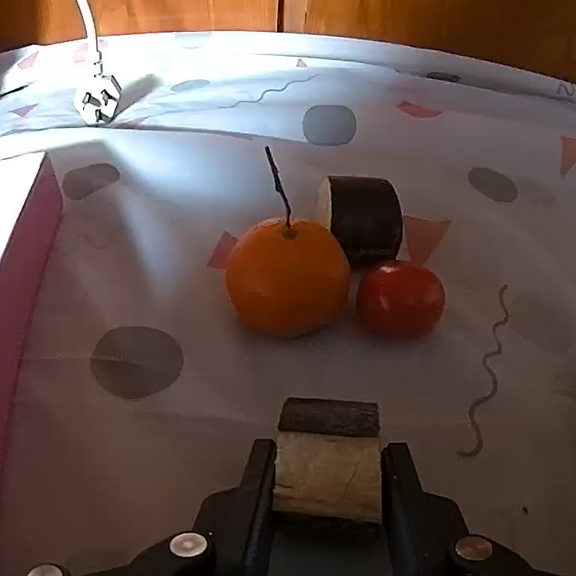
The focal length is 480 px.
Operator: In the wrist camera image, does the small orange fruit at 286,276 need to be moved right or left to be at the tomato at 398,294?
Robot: Right
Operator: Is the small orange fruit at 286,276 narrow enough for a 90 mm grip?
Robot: Yep
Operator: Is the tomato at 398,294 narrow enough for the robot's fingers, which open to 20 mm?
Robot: Nope
